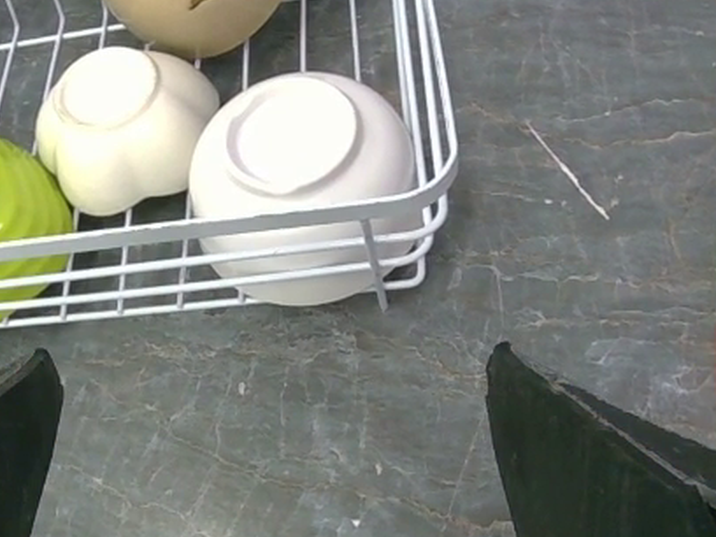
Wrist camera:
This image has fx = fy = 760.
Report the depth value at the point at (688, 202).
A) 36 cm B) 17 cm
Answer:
A)
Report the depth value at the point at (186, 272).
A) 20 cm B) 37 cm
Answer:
B)
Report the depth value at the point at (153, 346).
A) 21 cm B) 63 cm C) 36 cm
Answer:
C)
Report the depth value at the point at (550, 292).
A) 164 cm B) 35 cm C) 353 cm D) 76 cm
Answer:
B)
